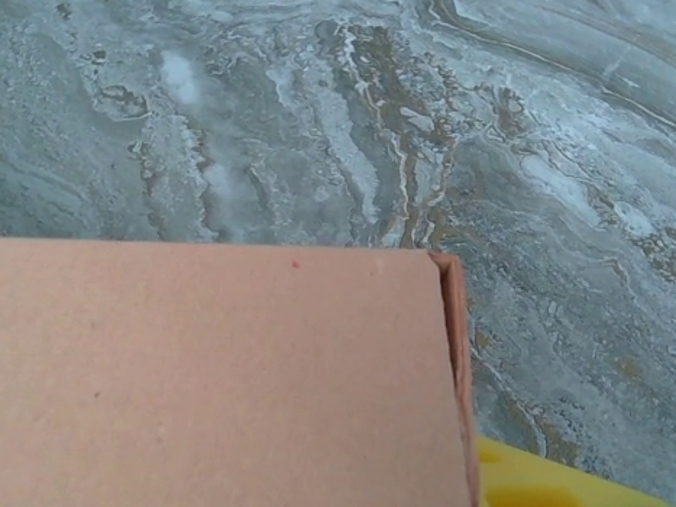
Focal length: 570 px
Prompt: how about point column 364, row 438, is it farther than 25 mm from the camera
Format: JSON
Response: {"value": true}

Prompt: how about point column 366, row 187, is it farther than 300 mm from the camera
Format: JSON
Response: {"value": false}

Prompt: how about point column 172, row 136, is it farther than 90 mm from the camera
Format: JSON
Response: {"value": true}

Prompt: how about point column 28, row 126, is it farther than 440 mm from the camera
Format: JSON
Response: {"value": false}

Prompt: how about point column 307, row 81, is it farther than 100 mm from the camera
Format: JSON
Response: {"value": true}

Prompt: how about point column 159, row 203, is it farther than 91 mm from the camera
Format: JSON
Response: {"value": true}

